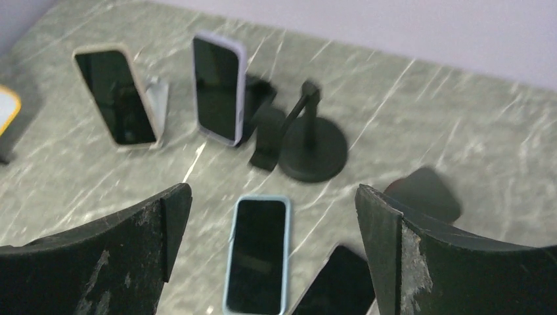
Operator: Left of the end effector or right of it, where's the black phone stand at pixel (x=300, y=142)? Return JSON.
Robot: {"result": "right"}
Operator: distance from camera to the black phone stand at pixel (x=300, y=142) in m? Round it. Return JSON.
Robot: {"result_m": 0.42}
